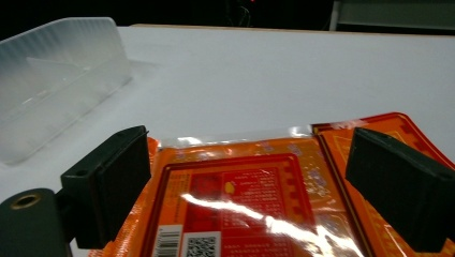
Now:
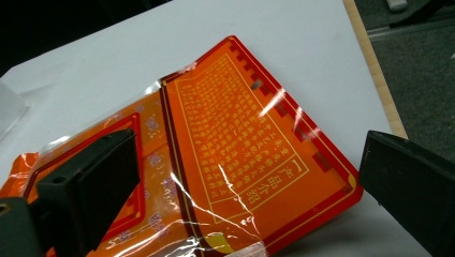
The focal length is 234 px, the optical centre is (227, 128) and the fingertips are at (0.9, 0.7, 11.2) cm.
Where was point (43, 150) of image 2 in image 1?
[165, 141]
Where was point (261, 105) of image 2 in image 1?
out of view
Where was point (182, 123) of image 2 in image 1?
[357, 195]
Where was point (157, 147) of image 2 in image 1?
[329, 210]
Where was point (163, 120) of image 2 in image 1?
[333, 181]
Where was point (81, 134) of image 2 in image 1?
[217, 146]
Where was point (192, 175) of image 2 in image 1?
out of view
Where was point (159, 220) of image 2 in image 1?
out of view
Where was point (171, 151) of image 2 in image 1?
[350, 224]
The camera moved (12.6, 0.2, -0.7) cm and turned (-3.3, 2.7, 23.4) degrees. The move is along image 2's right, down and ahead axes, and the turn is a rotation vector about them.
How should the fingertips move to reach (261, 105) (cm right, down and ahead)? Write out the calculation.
Match in image 1: out of view, so can't triangulate
Depth by eye ≈ 15.8 cm
Right of the camera = (x − centre x) × depth / focal length = (261 − 227) × 15.8 / 234 = 2.3 cm
Down from the camera = (y − centre y) × depth / focal length = (105 − 128) × 15.8 / 234 = -1.6 cm
Offset = (right, down, depth) − fingertips = (2.3, -1.6, 15.8) − (0.9, 0.7, 11.2) = (1.4, -2.3, 4.6) cm
Would closing now pinch that exact spot? no
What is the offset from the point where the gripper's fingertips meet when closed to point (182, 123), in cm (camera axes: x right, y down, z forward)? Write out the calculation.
Match in image 1: (357, 195)
Lens distortion: small
With the camera's turn undone = (357, 195) rotated by (3.3, -2.7, -23.4) degrees = (355, 127)
Parallax in x = 355 − 182 = 173 px
Pixels from centre = 355 − 227 = 128 px
Depth = (focal length × move right − pixels from centre × move ahead) / parallax = (234 × 12.6 − 128 × (-0.7)) / 173 = (2948.4 − (-89.6)) / 173 = 3038 / 173 = 17.6 cm
Right of the camera = (x − centre x) × depth / focal length = (182 − 227) × 17.6 / 234 = -3.4 cm
Down from the camera = (y − centre y) × depth / focal length = (123 − 128) × 17.6 / 234 = -0.4 cm
Offset = (right, down, depth) − fingertips = (-3.4, -0.4, 17.6) − (0.9, 0.7, 11.2) = (-4.3, -1.1, 6.4) cm
Would closing now pinch that exact spot? no
